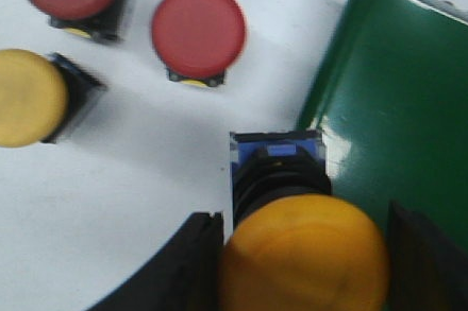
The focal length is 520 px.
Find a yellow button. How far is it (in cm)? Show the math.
Pixel: (15, 93)
Edge pixels: (14, 49), (14, 147)
Size in the image = 147 - 49 = 98 px
Real size ≈ 3.7 cm
Depth = focal length · real size / size in the image = 520 · 3.7 / 98 = 19.6 cm
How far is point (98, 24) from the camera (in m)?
0.235
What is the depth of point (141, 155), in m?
0.281
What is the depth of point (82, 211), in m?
0.277
